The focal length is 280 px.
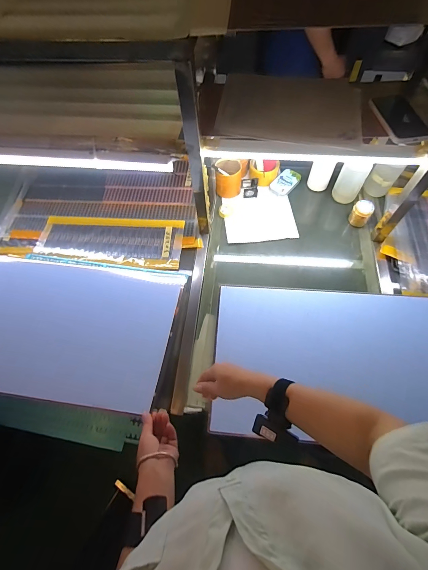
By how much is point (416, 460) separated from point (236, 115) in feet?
2.120

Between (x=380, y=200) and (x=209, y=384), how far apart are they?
0.783 m

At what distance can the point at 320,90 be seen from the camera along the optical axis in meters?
0.629

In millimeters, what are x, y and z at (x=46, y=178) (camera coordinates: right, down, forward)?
(-555, -361, 910)

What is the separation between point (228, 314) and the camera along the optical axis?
741mm

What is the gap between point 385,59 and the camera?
1.300 meters

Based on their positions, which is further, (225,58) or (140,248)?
(225,58)

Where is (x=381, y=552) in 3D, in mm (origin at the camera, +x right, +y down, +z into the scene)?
(108, 170, 198)

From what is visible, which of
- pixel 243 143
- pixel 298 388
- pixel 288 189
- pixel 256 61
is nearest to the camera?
pixel 298 388

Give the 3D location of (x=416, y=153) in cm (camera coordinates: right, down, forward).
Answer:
(42.9, -28.2, 57.0)

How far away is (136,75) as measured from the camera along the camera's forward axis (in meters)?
0.583

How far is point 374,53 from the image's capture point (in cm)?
129.1

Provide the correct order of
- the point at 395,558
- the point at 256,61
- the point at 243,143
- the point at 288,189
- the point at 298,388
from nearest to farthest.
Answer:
the point at 395,558 < the point at 298,388 < the point at 243,143 < the point at 288,189 < the point at 256,61

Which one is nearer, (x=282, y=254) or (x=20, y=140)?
(x=20, y=140)

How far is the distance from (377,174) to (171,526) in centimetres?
94.5

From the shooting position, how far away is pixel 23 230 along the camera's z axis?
0.852 meters

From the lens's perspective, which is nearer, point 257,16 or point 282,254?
point 282,254

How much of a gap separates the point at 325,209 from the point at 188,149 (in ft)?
1.845

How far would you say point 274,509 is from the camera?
273mm

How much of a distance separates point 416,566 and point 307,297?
0.607 m

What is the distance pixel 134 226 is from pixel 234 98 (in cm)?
45.0

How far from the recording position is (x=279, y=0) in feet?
3.803

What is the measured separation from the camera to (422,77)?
2.003 ft
